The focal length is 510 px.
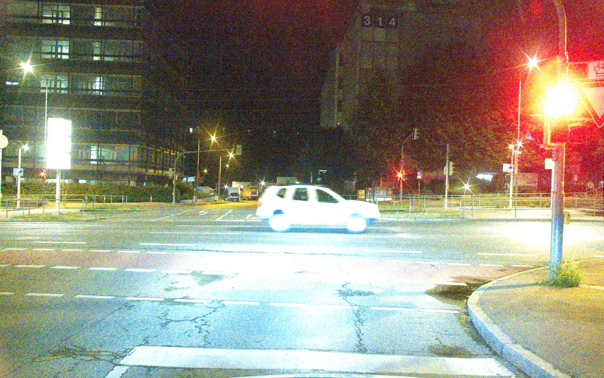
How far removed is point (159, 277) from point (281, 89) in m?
19.9

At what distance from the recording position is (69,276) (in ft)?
28.5

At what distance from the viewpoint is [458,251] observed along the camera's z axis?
527 inches

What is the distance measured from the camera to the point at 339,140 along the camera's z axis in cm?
5932

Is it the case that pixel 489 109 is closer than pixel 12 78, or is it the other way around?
pixel 489 109

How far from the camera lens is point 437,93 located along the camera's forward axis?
2112 inches

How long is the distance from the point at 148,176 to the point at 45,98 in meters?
14.4

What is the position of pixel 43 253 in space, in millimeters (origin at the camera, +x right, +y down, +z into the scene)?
(-5958, 1455, 11479)

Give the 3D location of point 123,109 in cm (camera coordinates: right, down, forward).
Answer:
(-2131, -843, 5904)

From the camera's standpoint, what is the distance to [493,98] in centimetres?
5165

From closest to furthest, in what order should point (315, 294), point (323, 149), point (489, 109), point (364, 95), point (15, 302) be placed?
point (15, 302) → point (315, 294) → point (489, 109) → point (323, 149) → point (364, 95)

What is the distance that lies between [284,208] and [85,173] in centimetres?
4819

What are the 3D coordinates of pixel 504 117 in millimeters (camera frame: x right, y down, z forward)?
(19534, -6433, 50202)

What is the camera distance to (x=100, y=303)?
665 cm

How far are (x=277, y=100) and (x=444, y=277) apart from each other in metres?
22.8

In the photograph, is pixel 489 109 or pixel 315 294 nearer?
pixel 315 294

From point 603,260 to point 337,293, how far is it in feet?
23.9

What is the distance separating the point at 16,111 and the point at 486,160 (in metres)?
52.5

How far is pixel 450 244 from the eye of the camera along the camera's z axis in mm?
15075

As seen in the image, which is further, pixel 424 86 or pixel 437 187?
pixel 437 187

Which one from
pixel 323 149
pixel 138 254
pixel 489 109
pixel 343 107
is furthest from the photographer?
pixel 343 107

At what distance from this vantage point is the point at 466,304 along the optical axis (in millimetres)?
7349

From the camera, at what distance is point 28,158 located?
58.1 meters
